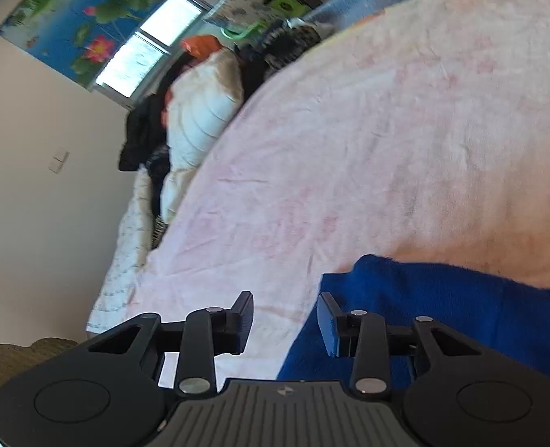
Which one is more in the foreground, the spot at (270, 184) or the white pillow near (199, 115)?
Going with the spot at (270, 184).
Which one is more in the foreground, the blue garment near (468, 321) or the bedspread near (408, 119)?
Going with the blue garment.
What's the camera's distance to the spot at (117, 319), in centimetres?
Maybe 80.9cm.
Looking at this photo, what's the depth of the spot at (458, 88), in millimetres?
Depth: 215mm.
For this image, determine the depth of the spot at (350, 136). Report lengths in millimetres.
Roughly 310mm from the viewpoint.
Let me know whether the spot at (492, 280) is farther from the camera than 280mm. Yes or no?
no
